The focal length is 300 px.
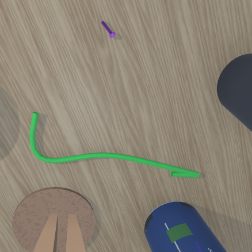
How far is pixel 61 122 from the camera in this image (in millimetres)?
289

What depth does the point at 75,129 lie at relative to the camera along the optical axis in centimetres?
29.5

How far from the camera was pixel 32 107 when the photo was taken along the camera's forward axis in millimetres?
278

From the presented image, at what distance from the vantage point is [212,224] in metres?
0.38

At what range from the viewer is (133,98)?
29.7cm

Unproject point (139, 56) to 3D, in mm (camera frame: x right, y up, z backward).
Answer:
(11, 65, -284)

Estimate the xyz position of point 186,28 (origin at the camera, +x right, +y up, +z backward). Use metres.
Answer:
(0.054, 0.089, -0.285)

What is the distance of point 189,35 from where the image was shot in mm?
288

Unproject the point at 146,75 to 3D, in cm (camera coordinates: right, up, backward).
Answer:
(1.9, 4.8, -29.2)

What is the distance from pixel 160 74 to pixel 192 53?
0.117 feet

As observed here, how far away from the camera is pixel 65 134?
0.29 m

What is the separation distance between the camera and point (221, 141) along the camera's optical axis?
1.103 feet

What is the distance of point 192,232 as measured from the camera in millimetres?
299
